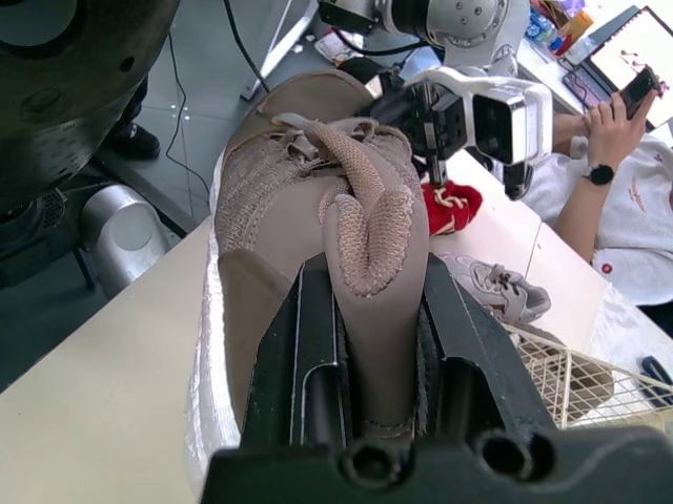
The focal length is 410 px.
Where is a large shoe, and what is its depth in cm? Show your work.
Position in the image: (501, 289)
Endpoints: (444, 255), (541, 315)
Size in pixels = sqrt((541 - 444)**2 + (315 - 255)**2) = 114 px
Real size ~ 14.3 cm
Distance from the camera = focal length * real size / size in pixels = 410 * 14.3 / 114 = 51.4 cm
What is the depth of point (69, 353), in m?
0.31
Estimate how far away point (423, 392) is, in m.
0.06
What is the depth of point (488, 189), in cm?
70.0
